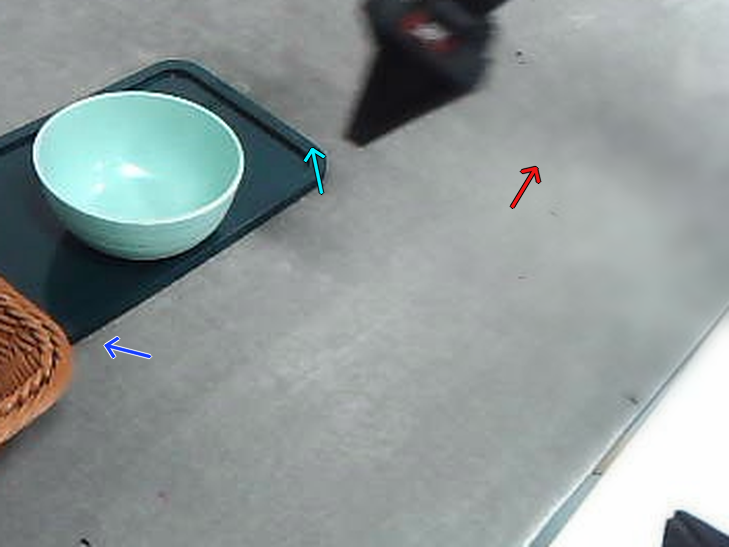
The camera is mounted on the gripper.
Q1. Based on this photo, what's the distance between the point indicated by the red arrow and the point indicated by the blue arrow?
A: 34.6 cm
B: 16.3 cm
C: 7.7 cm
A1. A: 34.6 cm

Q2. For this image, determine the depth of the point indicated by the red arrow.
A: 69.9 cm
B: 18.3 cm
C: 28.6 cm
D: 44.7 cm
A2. A: 69.9 cm

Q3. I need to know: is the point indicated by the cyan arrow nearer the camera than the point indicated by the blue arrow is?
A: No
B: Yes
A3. A: No

